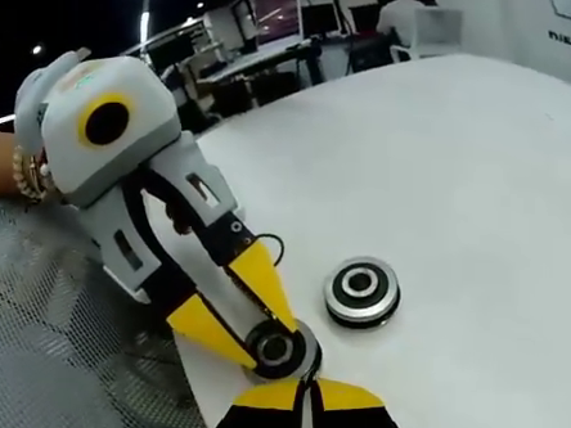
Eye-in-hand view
### width of the loose wheel at [360, 289] more than 1 inch? Return a boolean.
true

### Toward the loose wheel at [360, 289], how far does the held wheel at [280, 348] need to go in each camera direction: left/right, up/down, forward/back?
right 1.7 inches, then up 1.1 inches, then forward 0.6 inches

